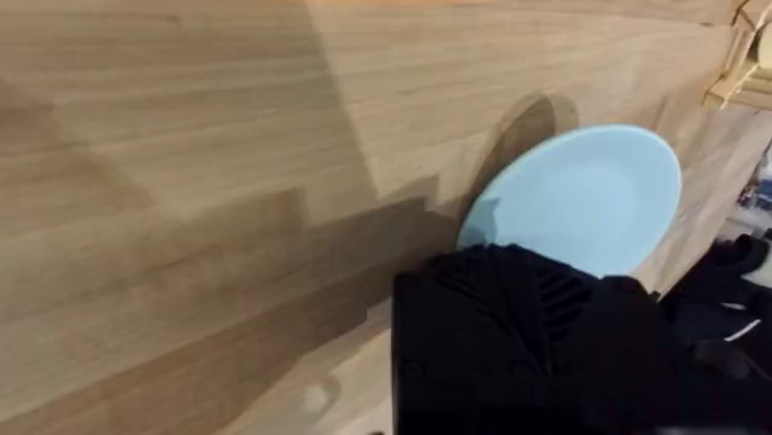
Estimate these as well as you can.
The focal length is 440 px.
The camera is 9.8 centimetres above the tabletop.
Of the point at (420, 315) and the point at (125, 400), the point at (125, 400) is lower.
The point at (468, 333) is 5.6 centimetres above the tabletop.
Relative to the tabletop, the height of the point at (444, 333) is 5.2 centimetres.
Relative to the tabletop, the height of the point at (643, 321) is 8.3 centimetres.
